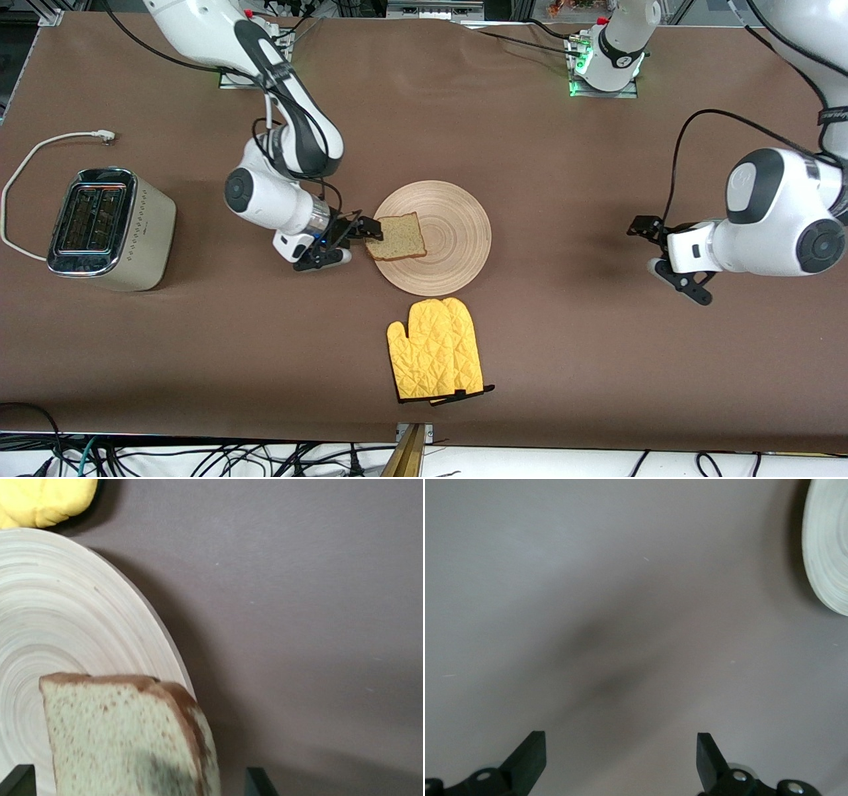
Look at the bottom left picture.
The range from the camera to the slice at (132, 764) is eight inches.
